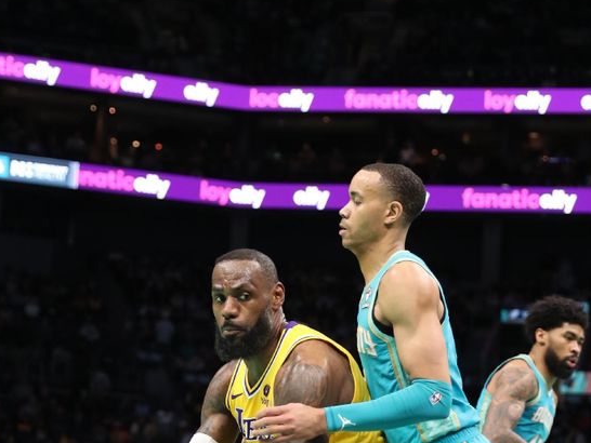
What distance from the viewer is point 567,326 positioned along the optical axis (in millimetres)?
8962

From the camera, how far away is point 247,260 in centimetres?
639

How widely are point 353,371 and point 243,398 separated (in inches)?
21.3

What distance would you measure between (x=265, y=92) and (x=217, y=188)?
271 cm

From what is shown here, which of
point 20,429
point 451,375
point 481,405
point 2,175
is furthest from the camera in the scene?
point 2,175

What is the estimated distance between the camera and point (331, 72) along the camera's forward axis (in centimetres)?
3854

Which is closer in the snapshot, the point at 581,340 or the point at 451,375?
the point at 451,375

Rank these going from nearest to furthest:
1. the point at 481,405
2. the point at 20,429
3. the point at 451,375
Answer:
the point at 451,375
the point at 481,405
the point at 20,429

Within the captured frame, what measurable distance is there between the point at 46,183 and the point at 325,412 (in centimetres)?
2972

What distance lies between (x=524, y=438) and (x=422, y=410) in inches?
110

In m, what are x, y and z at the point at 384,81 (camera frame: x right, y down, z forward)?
(2.19, -3.44, 37.05)

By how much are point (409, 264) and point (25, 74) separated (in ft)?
98.3

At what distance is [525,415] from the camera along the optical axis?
8.69m

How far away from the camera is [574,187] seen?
3479cm

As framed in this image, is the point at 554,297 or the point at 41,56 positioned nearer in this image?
the point at 554,297

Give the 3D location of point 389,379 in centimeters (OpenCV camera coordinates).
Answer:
(40, 67, 640)

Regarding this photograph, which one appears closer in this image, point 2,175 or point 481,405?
point 481,405

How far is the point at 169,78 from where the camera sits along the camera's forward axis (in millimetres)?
37003

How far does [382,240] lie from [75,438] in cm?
2320

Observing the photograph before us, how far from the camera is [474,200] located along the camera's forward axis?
35512 mm

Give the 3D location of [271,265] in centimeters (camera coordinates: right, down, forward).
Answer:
(-10, 19, 648)

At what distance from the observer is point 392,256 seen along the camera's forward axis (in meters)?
6.56

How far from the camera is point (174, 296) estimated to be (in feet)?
114
